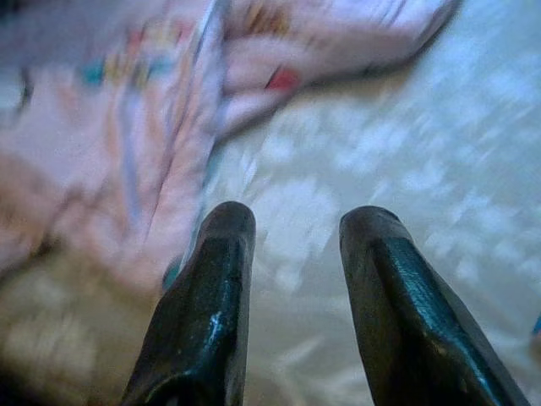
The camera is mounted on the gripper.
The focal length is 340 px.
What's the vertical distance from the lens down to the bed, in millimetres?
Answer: 363
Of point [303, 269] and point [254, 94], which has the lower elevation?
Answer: point [303, 269]
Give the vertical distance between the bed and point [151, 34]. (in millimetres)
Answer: 31
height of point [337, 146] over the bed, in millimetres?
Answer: 0
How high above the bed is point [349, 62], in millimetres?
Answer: 31
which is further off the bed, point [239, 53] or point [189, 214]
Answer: point [239, 53]
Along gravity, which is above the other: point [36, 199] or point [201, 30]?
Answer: point [201, 30]
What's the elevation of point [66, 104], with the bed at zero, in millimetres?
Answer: 71
